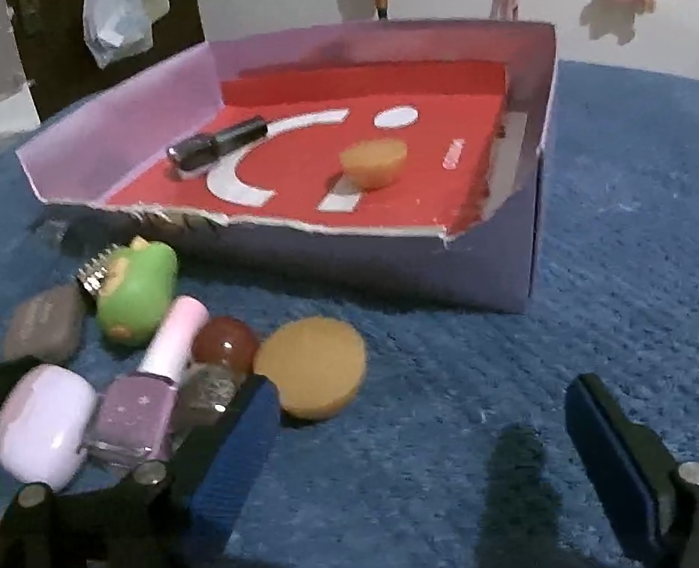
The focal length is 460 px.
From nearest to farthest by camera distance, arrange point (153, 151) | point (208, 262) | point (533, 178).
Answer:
point (533, 178), point (208, 262), point (153, 151)

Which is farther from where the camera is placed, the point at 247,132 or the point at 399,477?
the point at 247,132

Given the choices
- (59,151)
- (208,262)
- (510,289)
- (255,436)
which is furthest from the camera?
(59,151)

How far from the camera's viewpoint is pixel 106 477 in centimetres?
14.2

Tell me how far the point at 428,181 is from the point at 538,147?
0.122 m

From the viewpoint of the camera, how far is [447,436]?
5.36 inches

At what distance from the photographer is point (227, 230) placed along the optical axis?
7.19 inches

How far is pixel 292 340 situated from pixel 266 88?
11.66 inches

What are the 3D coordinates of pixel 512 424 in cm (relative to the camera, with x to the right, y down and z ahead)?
(5.0, 4.5, 13.4)

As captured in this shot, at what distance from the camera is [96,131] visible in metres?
0.300

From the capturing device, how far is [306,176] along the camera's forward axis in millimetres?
277

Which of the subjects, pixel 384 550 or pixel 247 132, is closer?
pixel 384 550

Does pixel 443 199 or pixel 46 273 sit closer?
pixel 443 199

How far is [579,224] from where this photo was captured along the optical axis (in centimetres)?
20.0

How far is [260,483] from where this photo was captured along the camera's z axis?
136 millimetres

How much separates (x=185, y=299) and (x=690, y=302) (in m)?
0.210

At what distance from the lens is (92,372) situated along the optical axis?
0.602 ft

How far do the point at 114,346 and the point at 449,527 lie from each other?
162 mm

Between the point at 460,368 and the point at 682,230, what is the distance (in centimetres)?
13.9

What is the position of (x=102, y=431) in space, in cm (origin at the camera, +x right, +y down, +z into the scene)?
(-8.8, 5.1, 13.8)

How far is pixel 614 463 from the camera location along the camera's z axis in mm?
70

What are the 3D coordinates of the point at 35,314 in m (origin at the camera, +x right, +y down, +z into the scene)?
(-0.163, 0.018, 0.196)

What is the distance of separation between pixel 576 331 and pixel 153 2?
1.455 m
